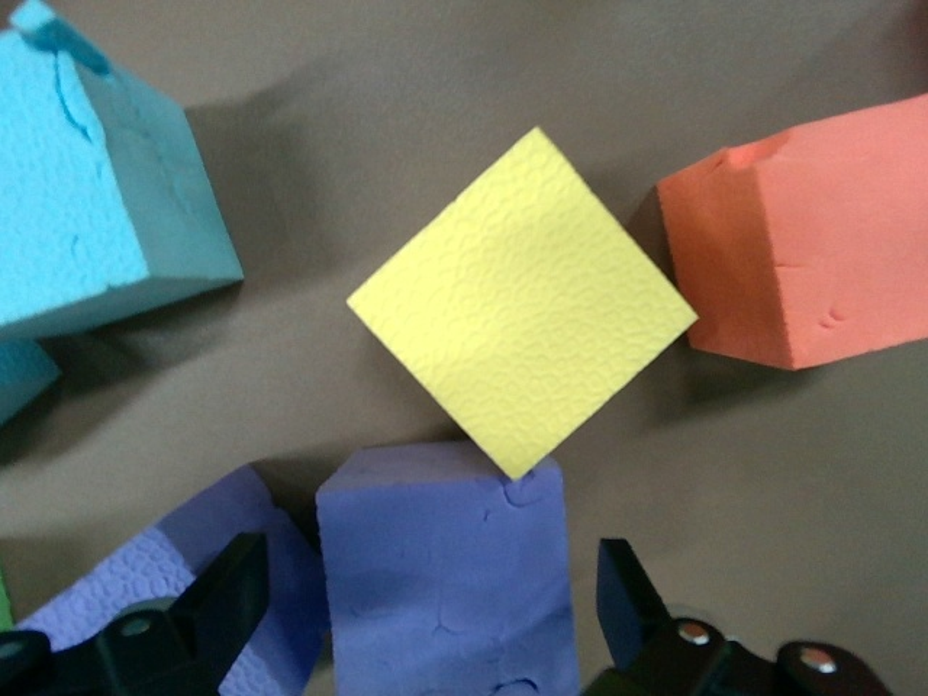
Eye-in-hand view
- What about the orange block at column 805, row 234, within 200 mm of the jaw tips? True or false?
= true
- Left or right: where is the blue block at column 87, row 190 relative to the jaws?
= left
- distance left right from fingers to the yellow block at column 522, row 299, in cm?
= 2.3 to the right
